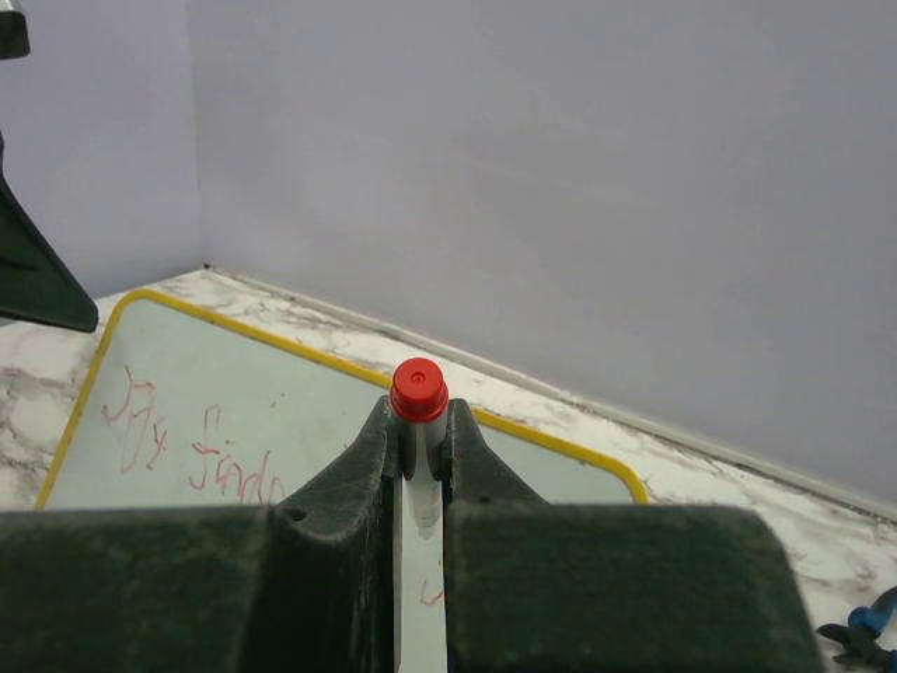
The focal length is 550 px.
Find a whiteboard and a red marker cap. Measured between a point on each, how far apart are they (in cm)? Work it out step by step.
Whiteboard: pixel (203, 410), depth ~ 28.2 cm
Red marker cap: pixel (418, 393), depth ~ 10.0 cm
Offset across the image ~ 12.5 cm
Depth offset = 28.2 - 10.0 = 18.2 cm
Distance = sqrt(offset across the image**2 + depth offset**2) = sqrt(12.5**2 + 18.2**2) = 22.1 cm
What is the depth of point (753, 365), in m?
0.585
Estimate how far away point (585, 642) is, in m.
0.034
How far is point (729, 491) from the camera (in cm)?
54.5
